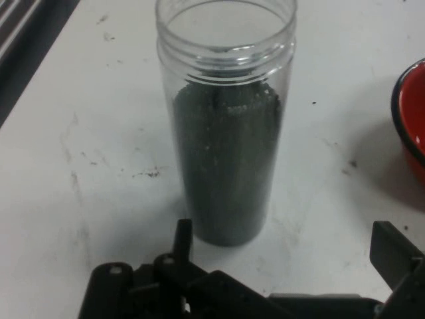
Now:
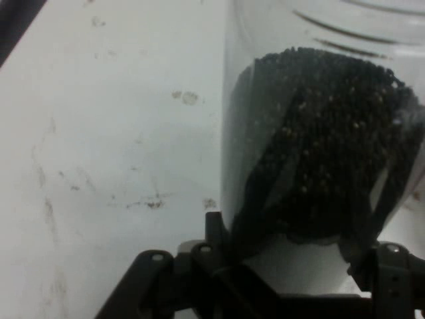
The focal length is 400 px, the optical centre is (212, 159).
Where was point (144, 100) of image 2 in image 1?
[146, 97]
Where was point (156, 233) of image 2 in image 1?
[154, 195]
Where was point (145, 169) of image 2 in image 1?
[146, 149]
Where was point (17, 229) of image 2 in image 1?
[51, 193]
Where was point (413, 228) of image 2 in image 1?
[349, 187]
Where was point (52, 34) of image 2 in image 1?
[73, 48]
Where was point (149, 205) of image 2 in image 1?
[149, 174]
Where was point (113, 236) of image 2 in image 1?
[122, 197]
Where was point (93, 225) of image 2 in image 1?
[108, 190]
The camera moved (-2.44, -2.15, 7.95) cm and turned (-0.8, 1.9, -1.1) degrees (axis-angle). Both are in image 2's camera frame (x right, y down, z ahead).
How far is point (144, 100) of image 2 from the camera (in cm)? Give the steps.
Same point in image 1: (146, 97)
Lens distortion: small
Without the rotation = (146, 97) rotated by (0.8, -1.9, 1.1) degrees = (133, 89)
Parallax in x = 133 - 144 = -11 px
Pixels from centre = 133 - 212 = -79 px
Depth = (focal length * move right - pixels from centre * move ahead) / parallax = (400 * (-2.44) - (-79) * 7.95) / (-11) = (-976 - (-628.05)) / (-11) = -347.95 / (-11) = 31.6 cm
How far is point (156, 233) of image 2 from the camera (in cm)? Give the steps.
Same point in image 1: (154, 195)
Lens distortion: small
Without the rotation = (154, 195) rotated by (0.8, -1.9, 1.1) degrees = (140, 188)
Parallax in y = 188 - 233 = -45 px
Pixels from centre = 188 - 159 = 29 px
Depth = (focal length * move down - pixels from centre * move ahead) / parallax = (400 * (-2.15) - 29 * 7.95) / (-45) = (-860 - 230.55) / (-45) = -1090.55 / (-45) = 24.2 cm
